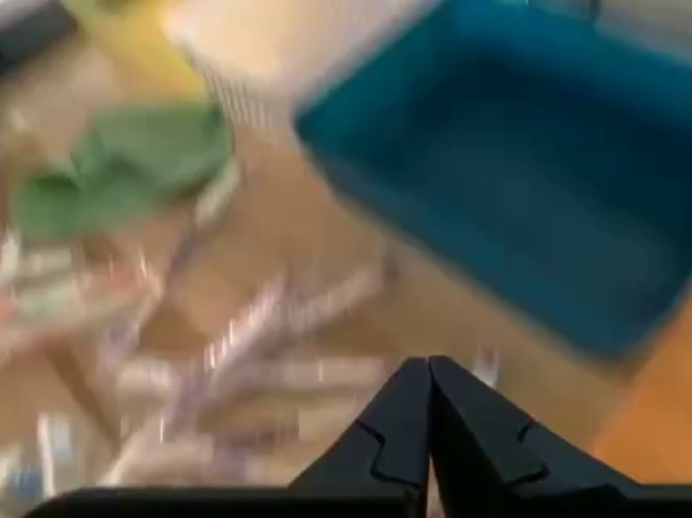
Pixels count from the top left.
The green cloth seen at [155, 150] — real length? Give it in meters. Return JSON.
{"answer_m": 0.178}
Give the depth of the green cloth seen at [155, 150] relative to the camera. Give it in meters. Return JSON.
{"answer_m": 0.423}
